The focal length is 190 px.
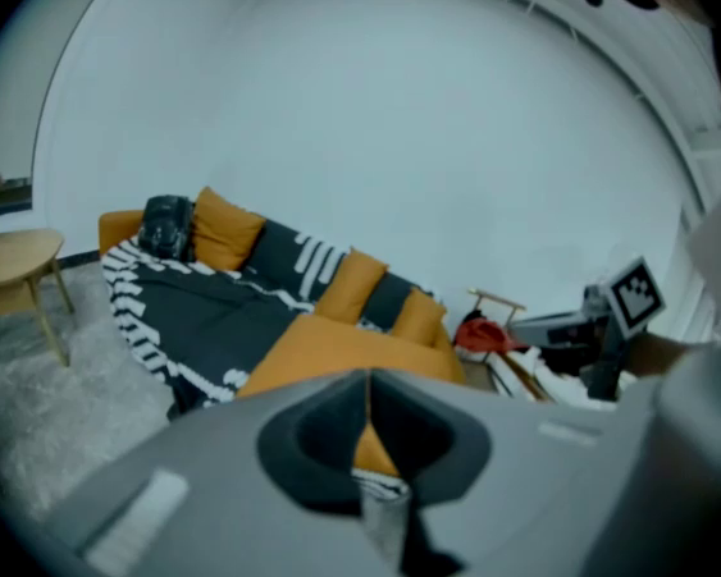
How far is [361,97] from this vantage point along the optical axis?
690 millimetres

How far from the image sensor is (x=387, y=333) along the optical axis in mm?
859

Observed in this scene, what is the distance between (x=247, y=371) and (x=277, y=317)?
0.879ft

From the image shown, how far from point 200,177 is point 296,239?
89.6 cm

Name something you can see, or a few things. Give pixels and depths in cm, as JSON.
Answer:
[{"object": "cushion", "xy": [324, 349], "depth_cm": 51.0}]

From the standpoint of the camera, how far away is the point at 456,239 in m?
0.813

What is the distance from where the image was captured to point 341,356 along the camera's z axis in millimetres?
502

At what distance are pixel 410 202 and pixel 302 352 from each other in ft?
2.441

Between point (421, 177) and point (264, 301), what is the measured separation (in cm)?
87.8

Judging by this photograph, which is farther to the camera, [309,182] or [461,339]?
[309,182]

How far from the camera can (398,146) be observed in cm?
74.0

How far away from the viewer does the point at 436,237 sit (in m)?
0.828

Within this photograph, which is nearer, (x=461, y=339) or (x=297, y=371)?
(x=297, y=371)

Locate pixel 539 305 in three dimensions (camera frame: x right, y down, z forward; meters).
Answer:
(0.952, 0.105, 0.805)

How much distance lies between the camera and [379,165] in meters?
0.781

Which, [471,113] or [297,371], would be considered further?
[471,113]

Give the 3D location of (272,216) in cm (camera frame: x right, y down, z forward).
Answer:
(-47.6, -38.0, 94.2)

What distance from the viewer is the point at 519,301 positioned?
82.8 centimetres
